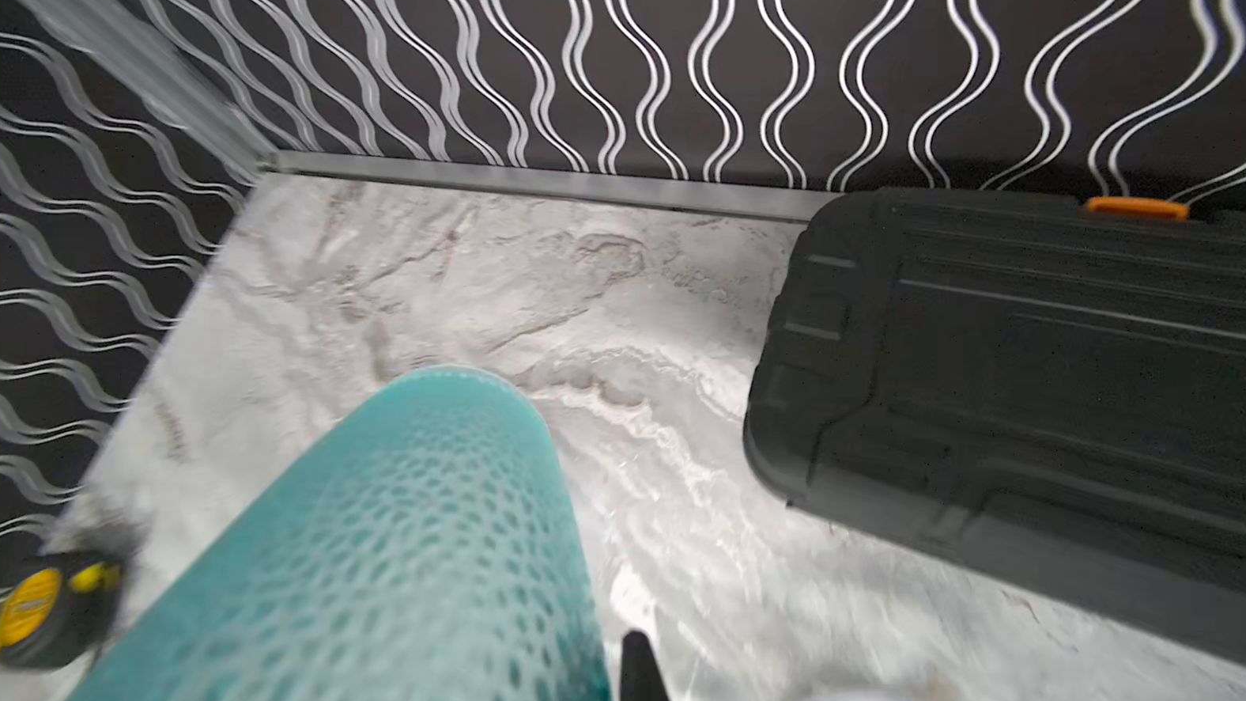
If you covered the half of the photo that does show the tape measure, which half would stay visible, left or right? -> right
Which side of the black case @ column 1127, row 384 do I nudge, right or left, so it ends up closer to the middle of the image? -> right
